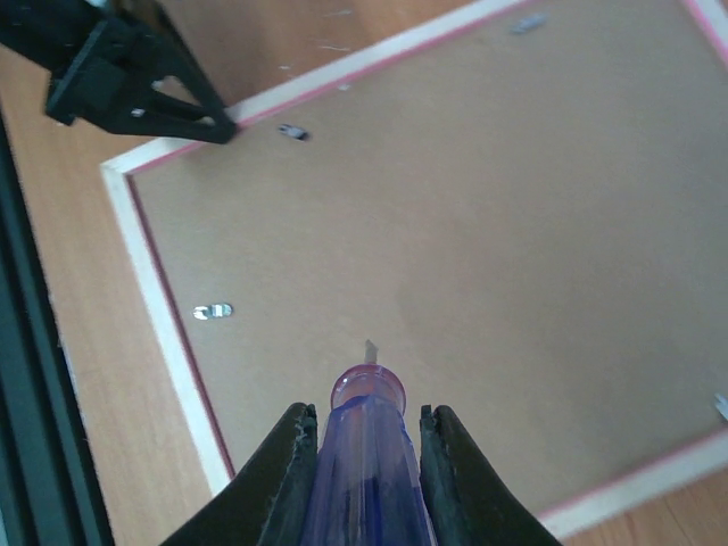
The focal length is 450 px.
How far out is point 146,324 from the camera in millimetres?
304

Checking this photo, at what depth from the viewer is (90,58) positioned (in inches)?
8.35

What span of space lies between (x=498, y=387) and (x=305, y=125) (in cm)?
21.7

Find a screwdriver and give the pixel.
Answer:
[366,393]

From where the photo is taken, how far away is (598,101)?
0.30 meters

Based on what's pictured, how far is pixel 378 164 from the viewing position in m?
0.30

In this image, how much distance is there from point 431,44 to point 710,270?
9.42 inches

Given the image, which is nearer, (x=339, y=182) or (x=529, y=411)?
(x=529, y=411)

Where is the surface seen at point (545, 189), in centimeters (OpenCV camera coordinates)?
(12.1, -5.4, 29.5)

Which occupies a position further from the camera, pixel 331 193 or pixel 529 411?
pixel 331 193

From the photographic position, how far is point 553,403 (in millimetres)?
272

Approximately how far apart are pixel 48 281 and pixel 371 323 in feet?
0.76

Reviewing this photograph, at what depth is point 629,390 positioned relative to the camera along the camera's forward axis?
27.1 cm

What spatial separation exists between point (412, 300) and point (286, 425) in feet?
0.71

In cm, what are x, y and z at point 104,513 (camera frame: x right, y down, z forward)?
(-16.8, 15.7, 28.5)

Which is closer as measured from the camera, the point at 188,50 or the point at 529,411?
the point at 529,411

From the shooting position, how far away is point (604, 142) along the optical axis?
29.8 centimetres

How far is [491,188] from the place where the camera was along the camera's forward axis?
29.6cm
